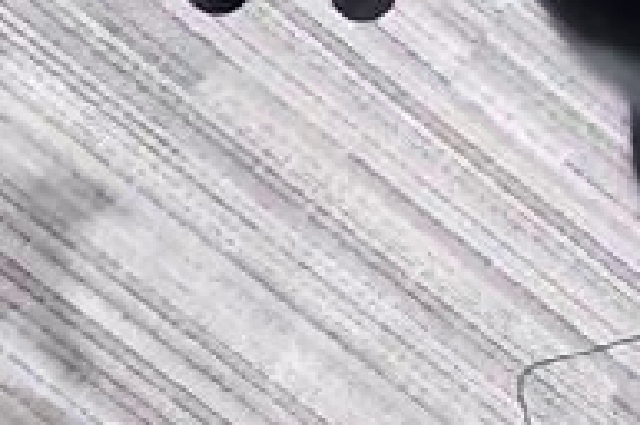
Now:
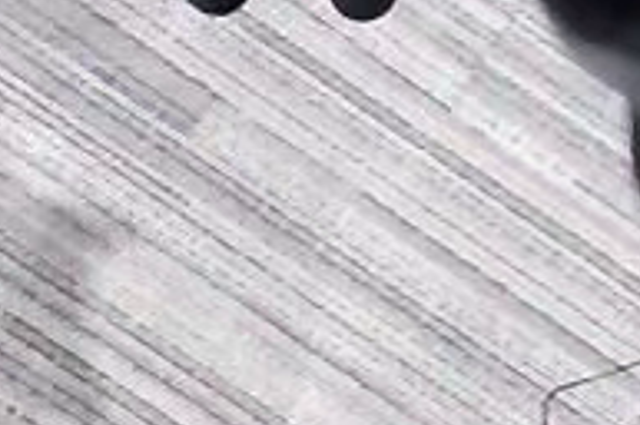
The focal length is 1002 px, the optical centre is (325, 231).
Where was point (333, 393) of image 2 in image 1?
[314, 353]
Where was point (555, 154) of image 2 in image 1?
[548, 134]
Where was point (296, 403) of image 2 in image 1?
[277, 360]
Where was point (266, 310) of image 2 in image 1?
[255, 268]
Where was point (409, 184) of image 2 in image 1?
[404, 154]
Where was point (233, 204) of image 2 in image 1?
[230, 161]
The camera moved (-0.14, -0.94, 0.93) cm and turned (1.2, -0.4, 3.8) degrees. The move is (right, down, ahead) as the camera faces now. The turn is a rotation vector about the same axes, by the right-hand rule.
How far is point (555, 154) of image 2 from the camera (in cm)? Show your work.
In image 1: (548, 134)
Lens distortion: small
With the camera's turn undone = (548, 134) rotated by (-1.2, 0.4, -3.8) degrees = (549, 140)
Disparity in y = 140 - 154 = -14 px
Pixels from centre = 140 - 231 = -91 px
Depth = (focal length × move down - pixels from centre × move ahead) / disparity = (1002 × (-0.94) - (-91) × 0.93) / (-14) = (-941.88 - (-84.63)) / (-14) = -857.25 / (-14) = 61.2 cm
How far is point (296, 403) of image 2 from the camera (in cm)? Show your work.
In image 1: (277, 360)
Lens distortion: small
With the camera's turn undone = (277, 360) rotated by (-1.2, 0.4, -3.8) degrees = (293, 384)
Disparity in y = 384 - 403 = -19 px
Pixels from centre = 384 - 231 = 153 px
Depth = (focal length × move down - pixels from centre × move ahead) / disparity = (1002 × (-0.94) - 153 × 0.93) / (-19) = (-941.88 - 142.29) / (-19) = -1084.17 / (-19) = 57.1 cm
